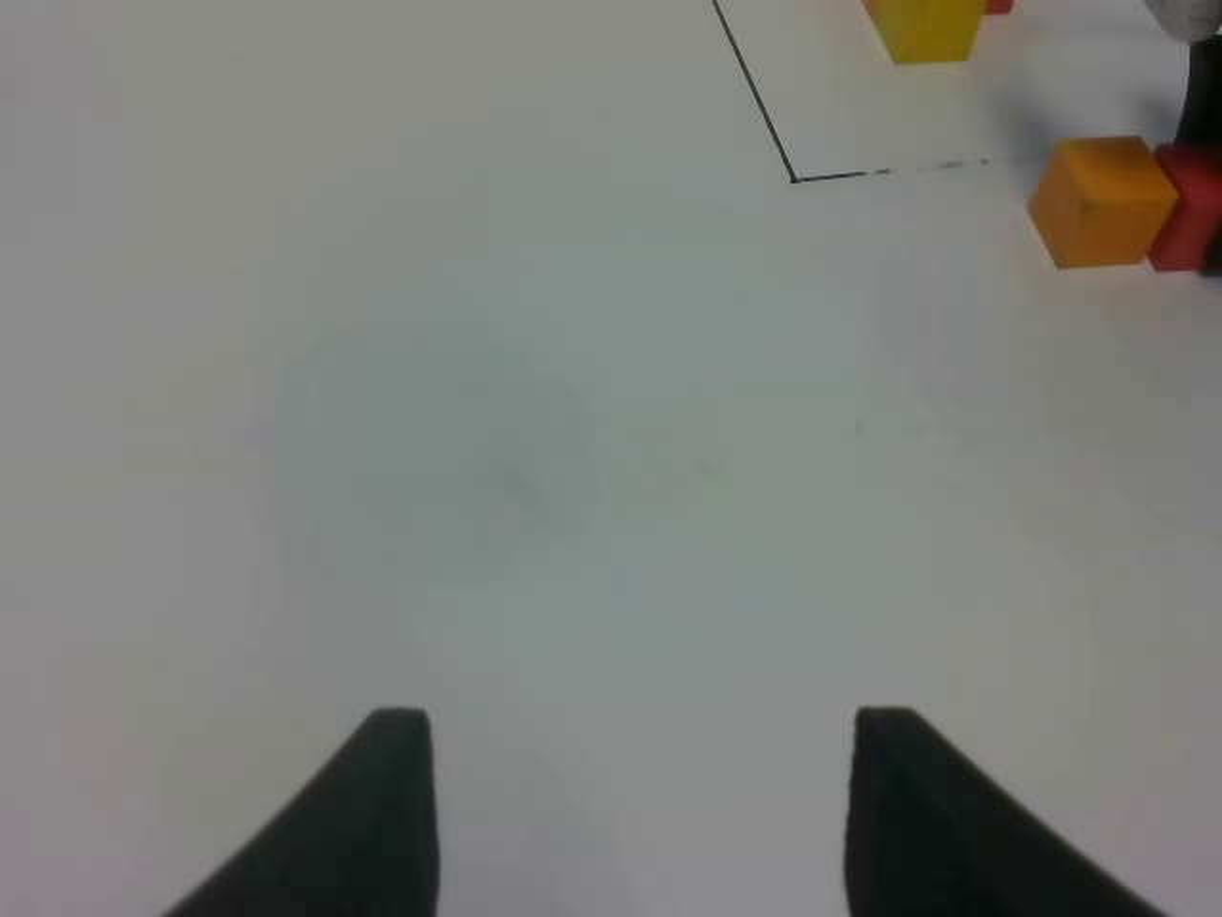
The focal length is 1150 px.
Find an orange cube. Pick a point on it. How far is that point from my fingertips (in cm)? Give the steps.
Where the fingertips would meet: pixel (653, 748), depth ≈ 12.4 cm
Orange cube: pixel (1102, 201), depth ≈ 49.4 cm
Forward = object depth - fingertip depth = 49.4 - 12.4 = 37.0 cm
Right of the fingertips ≈ 20.0 cm
Down from the fingertips ≈ -14.2 cm
Total distance = sqrt(forward^2 + right^2 + down^2) = sqrt(37.0^2 + 20.0^2 + (-14.2)^2) = 44.4 cm
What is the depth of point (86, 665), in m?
0.380
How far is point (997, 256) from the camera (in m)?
0.526
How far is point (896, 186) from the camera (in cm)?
55.2
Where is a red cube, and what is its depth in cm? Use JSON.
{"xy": [1188, 209], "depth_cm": 49.8}
